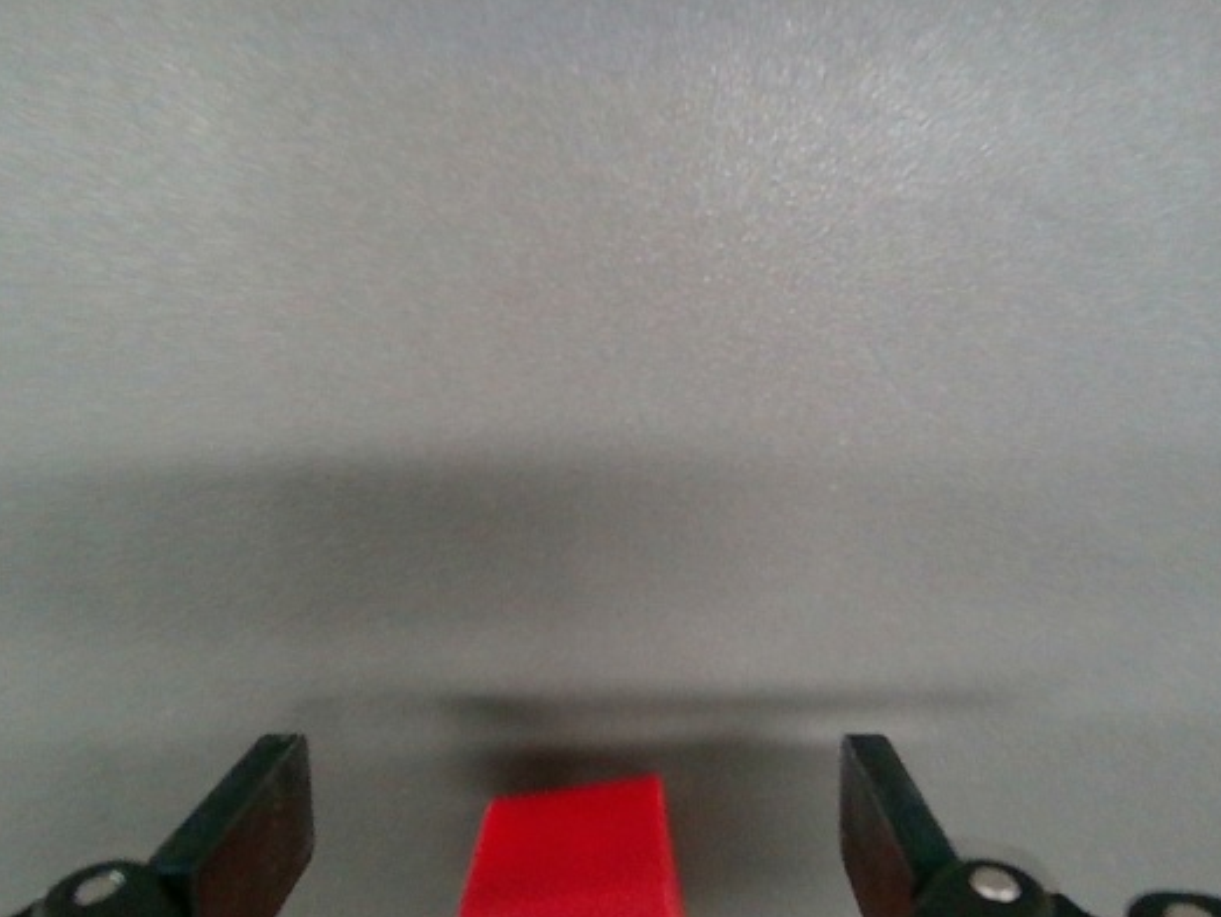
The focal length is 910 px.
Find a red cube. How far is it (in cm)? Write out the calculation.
Location: (576, 901)
Edge pixels: (459, 910), (678, 888)
Apparent span = sqrt((678 - 459)^2 + (910 - 888)^2) = 220 px
Real span: about 3.5 cm
Distance from the camera = focal length * real span / apparent span = 910 * 3.5 / 220 = 14.5 cm
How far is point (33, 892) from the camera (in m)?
0.179
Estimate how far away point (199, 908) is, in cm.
11.4
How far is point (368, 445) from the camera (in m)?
0.170
